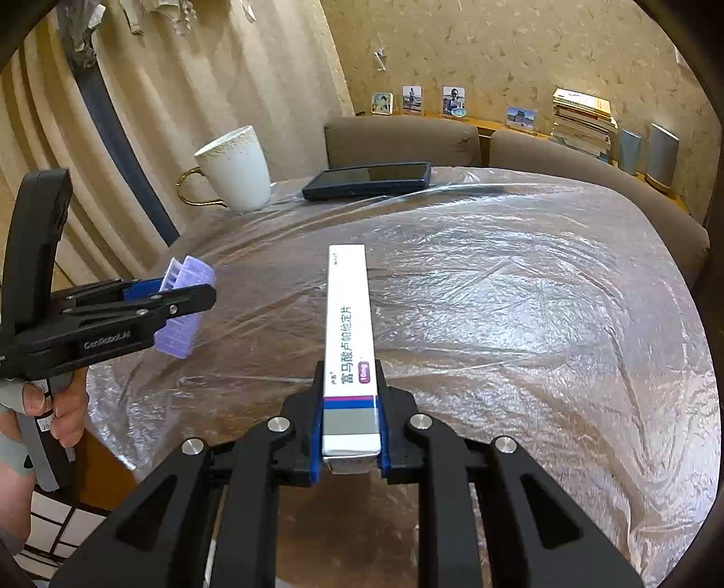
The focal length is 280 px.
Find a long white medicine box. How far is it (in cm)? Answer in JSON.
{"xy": [349, 335], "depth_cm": 11.5}
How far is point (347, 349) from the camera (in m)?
0.109
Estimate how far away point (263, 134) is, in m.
1.195
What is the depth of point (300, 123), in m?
1.293
